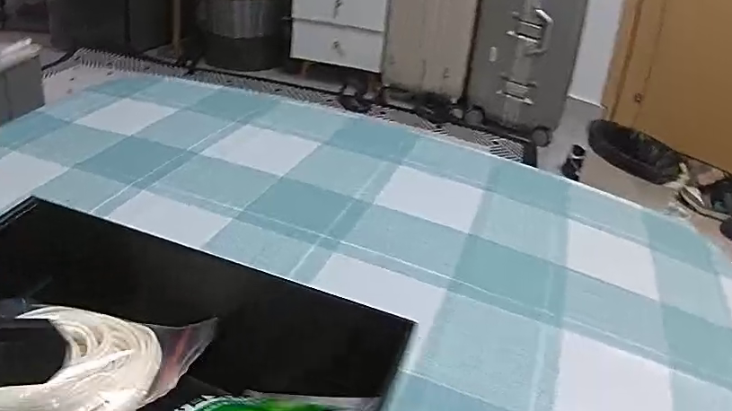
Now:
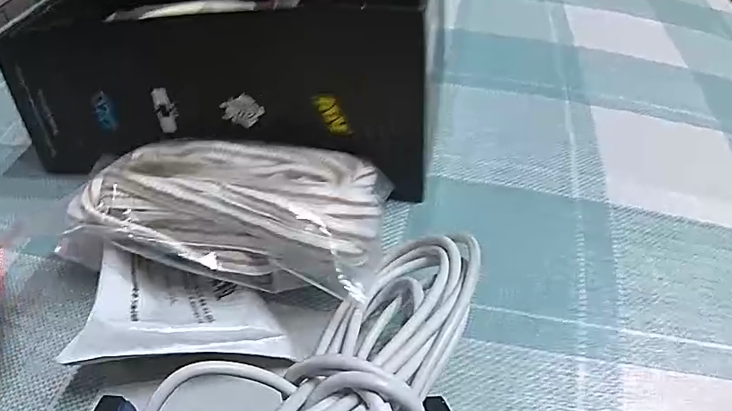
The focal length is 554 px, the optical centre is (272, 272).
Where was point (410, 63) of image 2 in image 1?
out of view
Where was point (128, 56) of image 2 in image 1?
out of view
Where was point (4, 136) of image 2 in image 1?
out of view
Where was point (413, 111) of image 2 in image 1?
out of view
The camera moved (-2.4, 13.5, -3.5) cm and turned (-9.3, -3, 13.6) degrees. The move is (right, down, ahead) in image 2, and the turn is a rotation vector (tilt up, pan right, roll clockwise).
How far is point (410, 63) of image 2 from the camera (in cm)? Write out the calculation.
Match in image 1: out of view, so can't triangulate
Estimated depth ≈ 15.6 cm
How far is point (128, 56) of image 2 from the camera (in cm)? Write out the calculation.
Match in image 1: out of view, so can't triangulate
Estimated depth ≈ 18.5 cm
